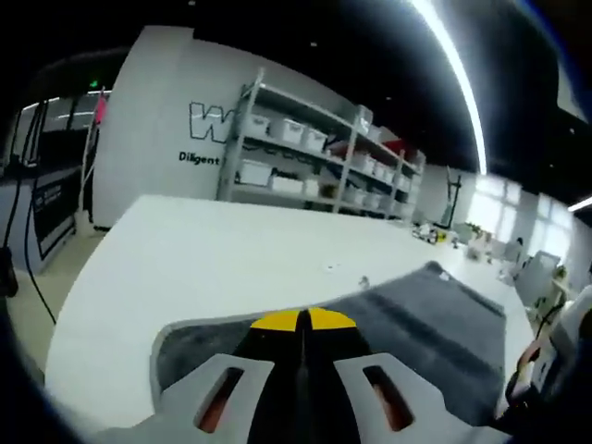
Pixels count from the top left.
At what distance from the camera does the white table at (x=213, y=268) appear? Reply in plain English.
Maybe 30.6cm.
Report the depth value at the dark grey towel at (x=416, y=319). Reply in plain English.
Roughly 26.8cm.
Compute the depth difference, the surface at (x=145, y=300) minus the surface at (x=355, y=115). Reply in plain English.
Depth difference is -231.2cm.
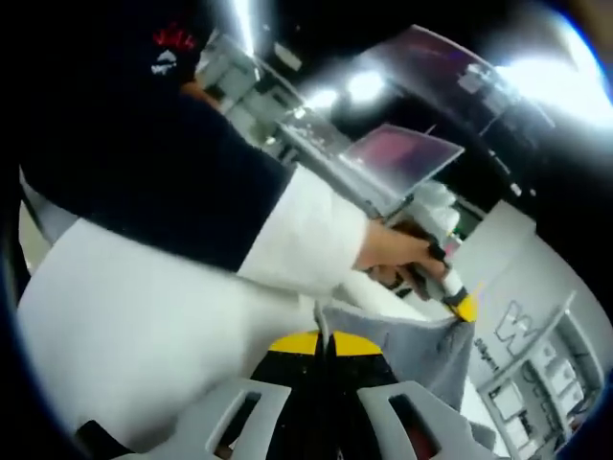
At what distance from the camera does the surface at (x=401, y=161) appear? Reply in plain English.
Maybe 41.9cm.
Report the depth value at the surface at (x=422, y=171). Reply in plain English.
Roughly 36.2cm.
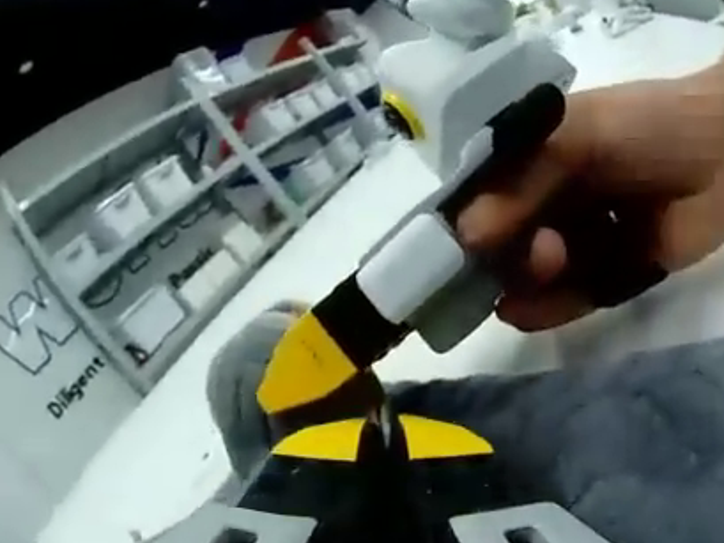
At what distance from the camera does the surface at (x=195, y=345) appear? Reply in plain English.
Maybe 82.5cm.
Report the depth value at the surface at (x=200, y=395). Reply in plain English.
Roughly 48.3cm.
